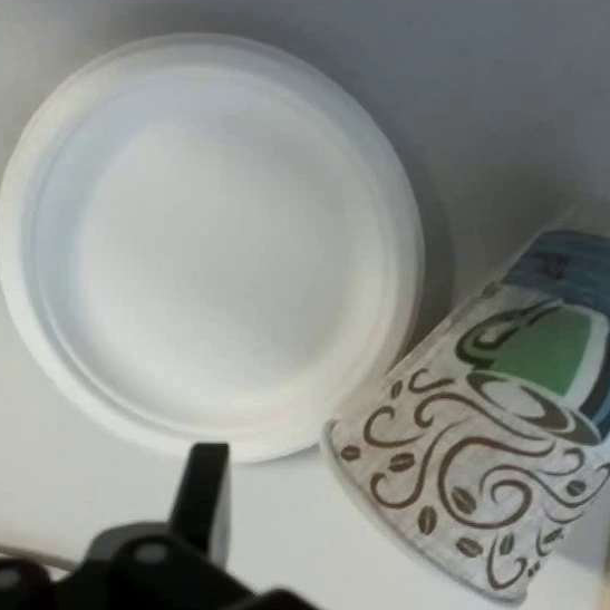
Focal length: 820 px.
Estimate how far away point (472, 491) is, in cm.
23.7
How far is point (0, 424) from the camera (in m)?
0.340
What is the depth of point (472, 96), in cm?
27.0
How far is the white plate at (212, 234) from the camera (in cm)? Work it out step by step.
Real size ≈ 15.1 cm
Opposite edges: (62, 388), (352, 98)
Apparent size = sqrt((352 - 62)^2 + (388 - 98)^2) = 410 px
Distance = focal length * real size / apparent size = 820 * 15.1 / 410 = 30.2 cm
